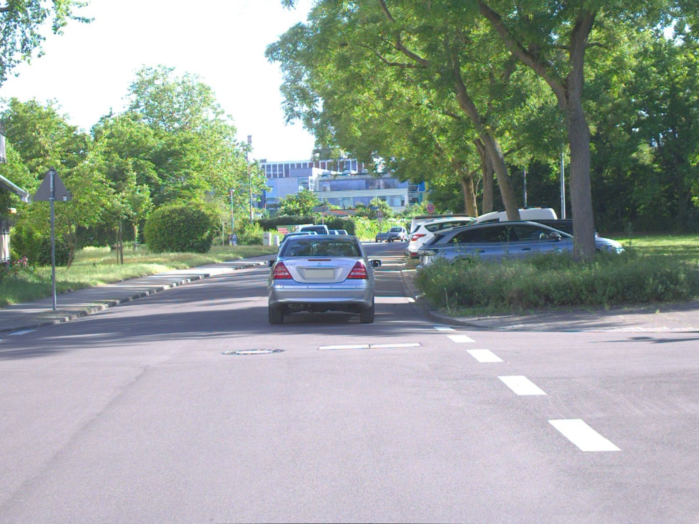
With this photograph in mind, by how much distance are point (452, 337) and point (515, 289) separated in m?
5.05

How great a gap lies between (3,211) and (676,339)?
75.6 ft

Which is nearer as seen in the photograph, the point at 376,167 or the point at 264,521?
the point at 264,521

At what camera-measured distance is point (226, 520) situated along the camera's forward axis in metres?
7.93

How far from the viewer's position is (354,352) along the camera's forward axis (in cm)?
1807

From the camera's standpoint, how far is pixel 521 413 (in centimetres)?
1211

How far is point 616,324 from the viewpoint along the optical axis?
2234cm

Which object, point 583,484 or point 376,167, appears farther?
point 376,167

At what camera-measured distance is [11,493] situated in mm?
8791

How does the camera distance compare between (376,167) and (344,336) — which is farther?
(376,167)

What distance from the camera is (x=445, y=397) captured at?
13.1 meters

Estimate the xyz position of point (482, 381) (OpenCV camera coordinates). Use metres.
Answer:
(1.28, 1.15, 14.46)

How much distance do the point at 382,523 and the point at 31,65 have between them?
30455mm

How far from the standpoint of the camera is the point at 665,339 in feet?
62.1

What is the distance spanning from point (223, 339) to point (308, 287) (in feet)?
6.51

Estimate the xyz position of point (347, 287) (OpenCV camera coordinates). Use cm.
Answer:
(-3, 38, 2254)

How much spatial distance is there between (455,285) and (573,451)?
17.1 metres

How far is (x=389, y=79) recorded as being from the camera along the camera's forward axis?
48.2 meters

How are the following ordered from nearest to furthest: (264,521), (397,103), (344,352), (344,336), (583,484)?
1. (264,521)
2. (583,484)
3. (344,352)
4. (344,336)
5. (397,103)

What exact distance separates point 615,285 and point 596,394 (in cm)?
1184

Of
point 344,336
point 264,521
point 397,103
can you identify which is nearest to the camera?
point 264,521

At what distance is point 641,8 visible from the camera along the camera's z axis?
89.5 feet

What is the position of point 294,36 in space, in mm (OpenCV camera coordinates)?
(-1700, -6892, 45873)
